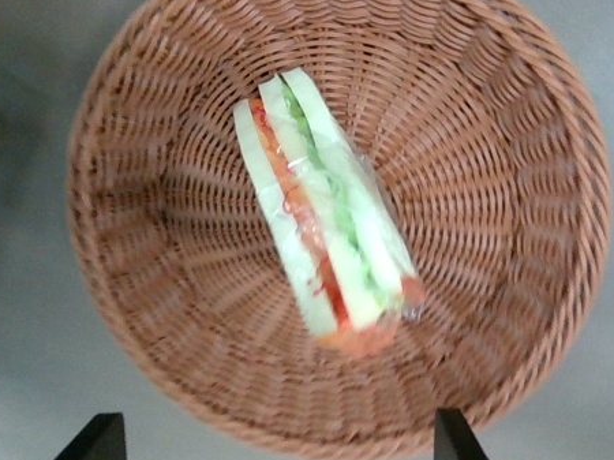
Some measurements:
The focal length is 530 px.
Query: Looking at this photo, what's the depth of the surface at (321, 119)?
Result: 0.259 m.
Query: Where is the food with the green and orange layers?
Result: Inside the wicker basket
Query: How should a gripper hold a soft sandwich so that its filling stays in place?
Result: Gently, without squeezing hard
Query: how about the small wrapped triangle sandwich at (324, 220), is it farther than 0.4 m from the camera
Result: No.
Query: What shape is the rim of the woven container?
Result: The rim is round.
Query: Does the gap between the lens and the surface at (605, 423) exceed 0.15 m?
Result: Yes.
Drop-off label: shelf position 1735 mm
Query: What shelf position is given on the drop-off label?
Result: 1735 mm
